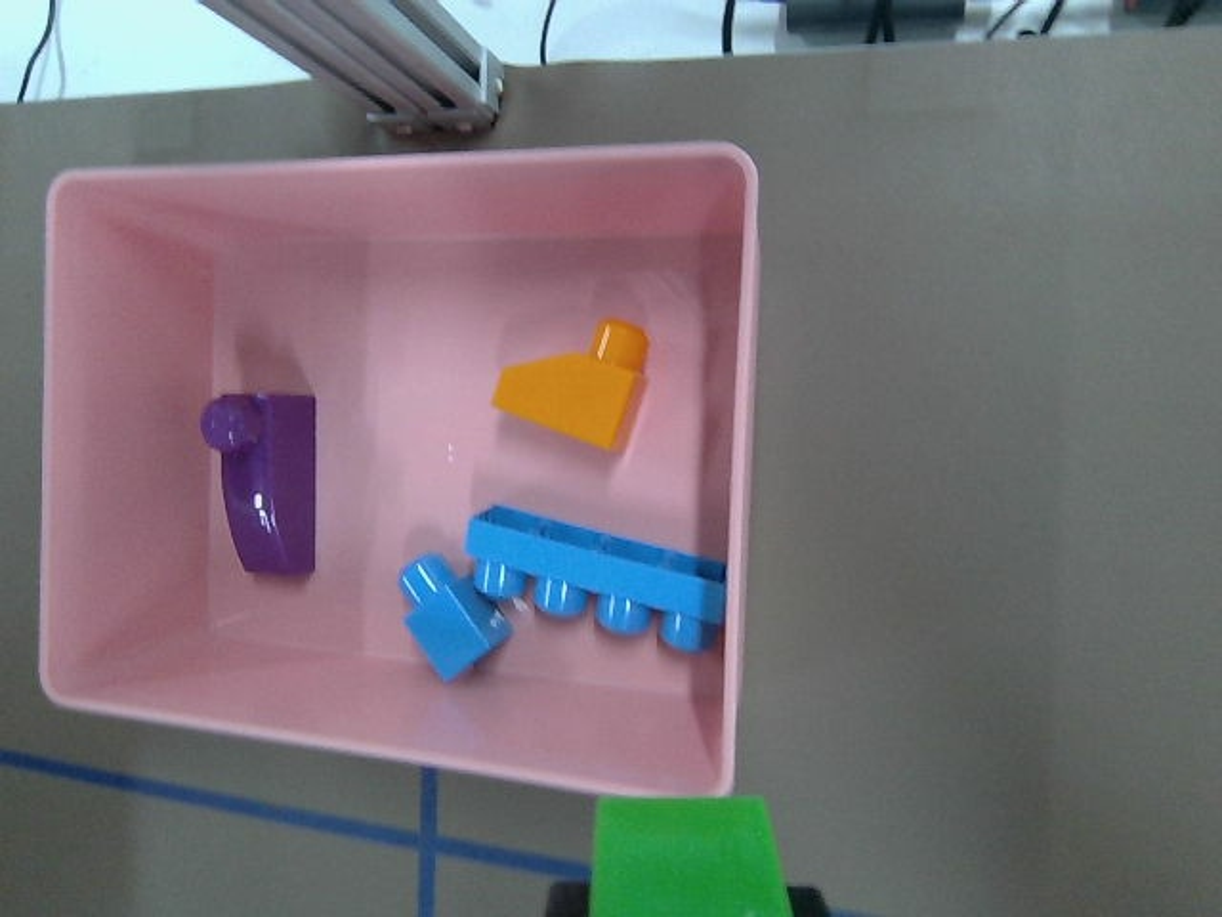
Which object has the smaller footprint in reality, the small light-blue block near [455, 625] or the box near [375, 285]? The small light-blue block.
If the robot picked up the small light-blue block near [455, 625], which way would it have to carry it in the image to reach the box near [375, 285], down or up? Up.
